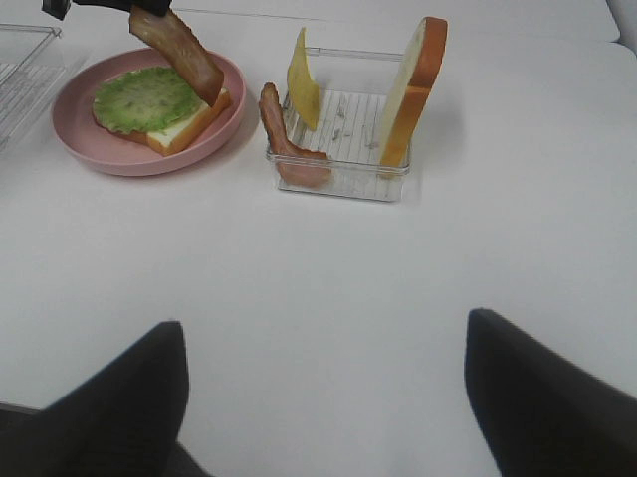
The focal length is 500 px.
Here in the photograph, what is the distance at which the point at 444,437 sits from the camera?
0.338 meters

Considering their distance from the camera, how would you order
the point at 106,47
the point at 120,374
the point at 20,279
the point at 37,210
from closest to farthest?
the point at 120,374 → the point at 20,279 → the point at 37,210 → the point at 106,47

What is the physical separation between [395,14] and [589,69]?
0.861 feet

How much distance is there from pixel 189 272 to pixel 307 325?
0.114 m

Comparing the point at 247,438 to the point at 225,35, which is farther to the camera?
the point at 225,35

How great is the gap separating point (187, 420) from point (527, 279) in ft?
0.947

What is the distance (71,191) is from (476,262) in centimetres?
38.8

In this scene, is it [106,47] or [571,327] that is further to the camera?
[106,47]

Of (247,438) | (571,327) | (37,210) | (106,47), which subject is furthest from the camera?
(106,47)

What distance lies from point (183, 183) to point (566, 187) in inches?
14.81

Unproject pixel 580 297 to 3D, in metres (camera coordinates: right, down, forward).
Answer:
(0.213, 0.063, 0.408)

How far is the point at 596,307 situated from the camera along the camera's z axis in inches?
15.82

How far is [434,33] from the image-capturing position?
41.9 centimetres

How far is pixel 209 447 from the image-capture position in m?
0.336

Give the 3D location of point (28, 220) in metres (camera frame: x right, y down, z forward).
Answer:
(-0.270, -0.001, 0.468)

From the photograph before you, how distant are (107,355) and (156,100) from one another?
0.911 ft

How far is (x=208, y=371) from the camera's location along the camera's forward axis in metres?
0.370

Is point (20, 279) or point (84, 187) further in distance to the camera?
point (84, 187)

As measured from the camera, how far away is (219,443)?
1.106ft

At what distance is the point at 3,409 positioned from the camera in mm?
360

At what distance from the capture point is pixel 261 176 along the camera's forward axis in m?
0.502

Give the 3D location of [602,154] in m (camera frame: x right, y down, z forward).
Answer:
(0.293, -0.068, 0.518)

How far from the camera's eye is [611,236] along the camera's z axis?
0.449 meters
